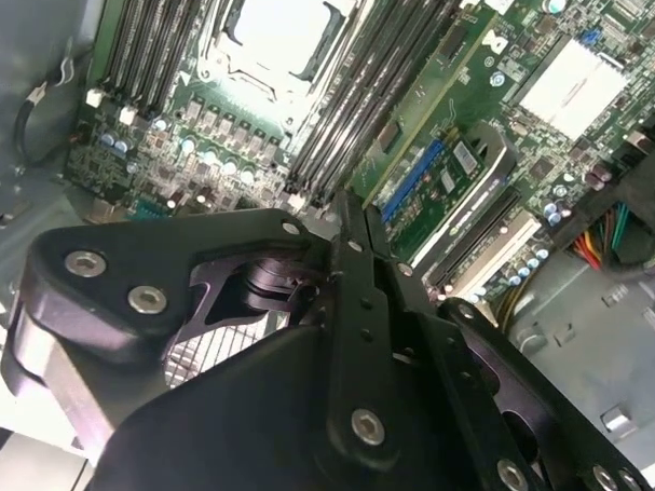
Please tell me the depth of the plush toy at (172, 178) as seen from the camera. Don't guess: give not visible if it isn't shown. not visible
